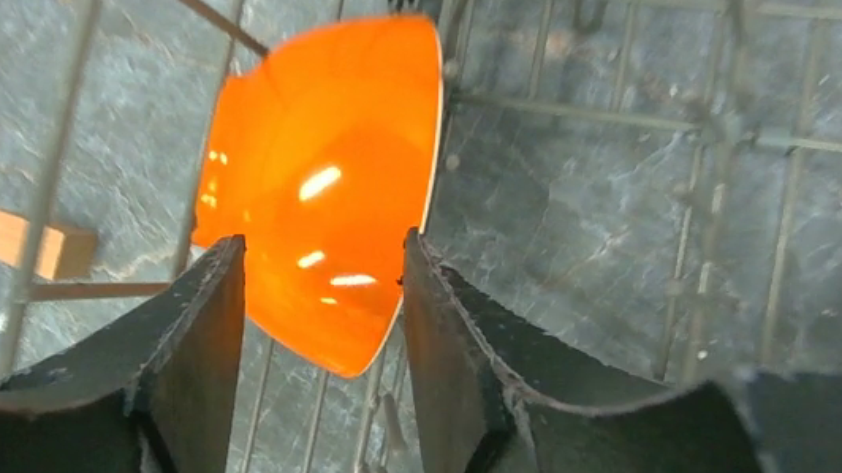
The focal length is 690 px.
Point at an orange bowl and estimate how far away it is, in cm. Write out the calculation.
Location: (326, 119)
Opposite edges: (283, 344), (349, 20)
Apparent size = √((349 - 283)² + (344 - 20)²) = 331 px
Actual size ≈ 9.8 cm
Distance from the camera = focal length × actual size / apparent size = 690 × 9.8 / 331 = 20.4 cm
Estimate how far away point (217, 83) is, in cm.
33.7
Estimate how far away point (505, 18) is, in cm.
29.9
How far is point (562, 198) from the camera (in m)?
0.281
